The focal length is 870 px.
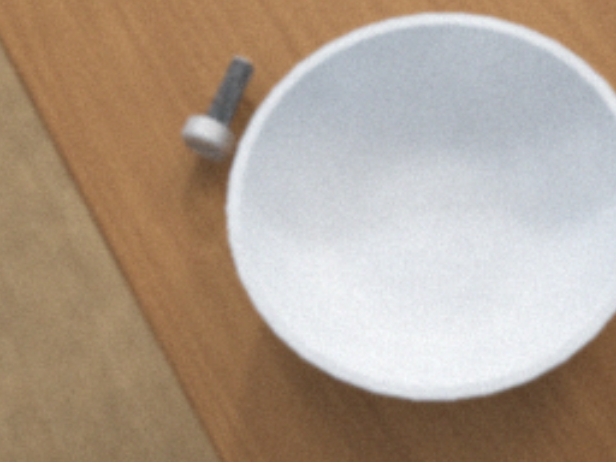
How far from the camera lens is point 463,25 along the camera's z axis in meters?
0.246

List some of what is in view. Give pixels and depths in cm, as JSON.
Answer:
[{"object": "bowl", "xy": [439, 205], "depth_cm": 25.3}, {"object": "bolt", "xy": [222, 114], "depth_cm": 27.1}]

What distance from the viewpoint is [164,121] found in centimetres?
28.6

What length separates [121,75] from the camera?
0.296 meters

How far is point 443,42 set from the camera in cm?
25.3

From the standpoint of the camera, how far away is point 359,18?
289 millimetres

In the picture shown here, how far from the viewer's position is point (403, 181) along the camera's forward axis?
0.848ft

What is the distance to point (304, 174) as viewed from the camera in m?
0.257

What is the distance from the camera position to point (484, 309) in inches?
9.38
